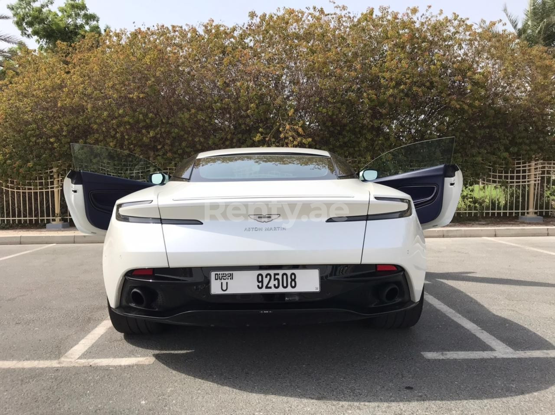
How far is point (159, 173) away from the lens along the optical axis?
13.1ft

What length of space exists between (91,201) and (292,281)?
7.19ft

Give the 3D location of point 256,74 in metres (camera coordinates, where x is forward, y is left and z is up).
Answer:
(10.59, 0.50, 3.15)

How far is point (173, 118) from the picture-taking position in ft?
35.2

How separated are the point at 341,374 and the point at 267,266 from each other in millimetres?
782

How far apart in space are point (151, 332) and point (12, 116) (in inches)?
388

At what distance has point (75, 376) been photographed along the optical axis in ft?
8.61

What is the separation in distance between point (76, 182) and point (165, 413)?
2.26 m

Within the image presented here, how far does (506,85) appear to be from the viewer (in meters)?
11.2

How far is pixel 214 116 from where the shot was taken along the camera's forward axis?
10859 millimetres

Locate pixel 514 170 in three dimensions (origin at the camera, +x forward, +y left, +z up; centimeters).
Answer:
(1173, -620, 98)

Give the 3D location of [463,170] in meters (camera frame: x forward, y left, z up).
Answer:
(11.49, -4.78, 0.96)

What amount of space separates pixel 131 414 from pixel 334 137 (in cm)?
963

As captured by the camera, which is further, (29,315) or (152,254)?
(29,315)

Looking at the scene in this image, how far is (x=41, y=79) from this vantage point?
11.0 m

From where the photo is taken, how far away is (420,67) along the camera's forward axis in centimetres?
1060

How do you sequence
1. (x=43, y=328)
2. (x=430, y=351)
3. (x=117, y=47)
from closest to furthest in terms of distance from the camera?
(x=430, y=351) < (x=43, y=328) < (x=117, y=47)

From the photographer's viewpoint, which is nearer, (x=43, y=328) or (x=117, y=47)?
(x=43, y=328)

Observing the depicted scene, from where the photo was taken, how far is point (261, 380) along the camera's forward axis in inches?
100

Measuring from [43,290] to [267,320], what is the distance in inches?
134

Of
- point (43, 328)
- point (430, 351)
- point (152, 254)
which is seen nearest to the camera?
point (152, 254)

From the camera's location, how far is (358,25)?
10.7 meters

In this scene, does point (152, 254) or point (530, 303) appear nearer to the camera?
point (152, 254)
